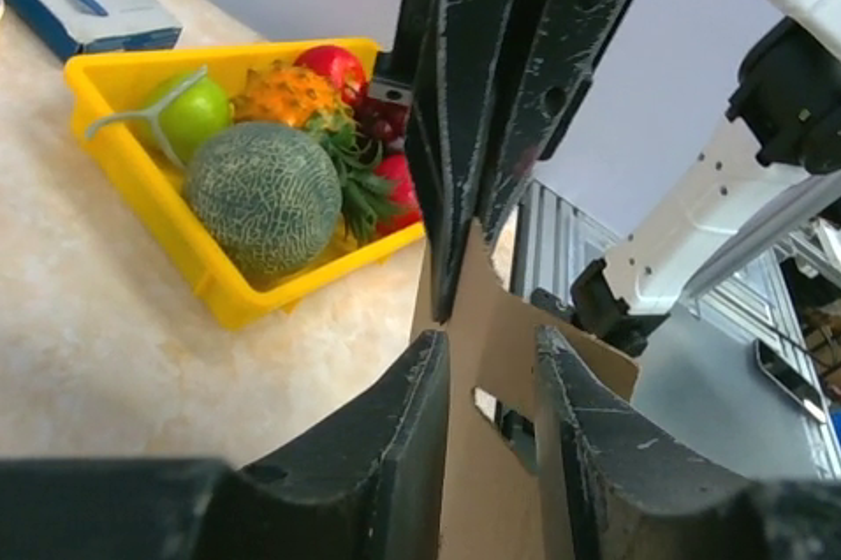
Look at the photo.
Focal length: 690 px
In a list sorted by decreasing x-coordinate, would an object exactly at the image centre come after or before the netted green melon? before
Which image half, right or left, should the arm drop a lid in so it is on the other side from the netted green melon? right
